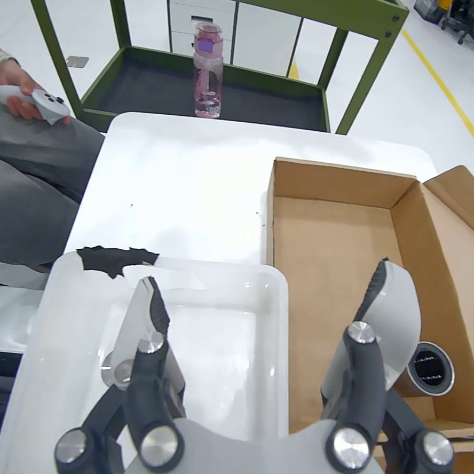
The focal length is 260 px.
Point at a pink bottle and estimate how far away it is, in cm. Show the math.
Location: (208, 70)
Edge pixels: (194, 67), (223, 67)
Apparent size = 223 - 194 = 29 px
Real size ≈ 7.3 cm
Distance = focal length · real size / apparent size = 260 · 7.3 / 29 = 65.4 cm
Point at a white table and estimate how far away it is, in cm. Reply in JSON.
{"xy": [190, 176], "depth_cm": 39.0}
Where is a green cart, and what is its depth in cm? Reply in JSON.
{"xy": [265, 102], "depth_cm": 80.0}
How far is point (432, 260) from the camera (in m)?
0.32
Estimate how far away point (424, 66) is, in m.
2.19
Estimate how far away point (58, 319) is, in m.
0.21
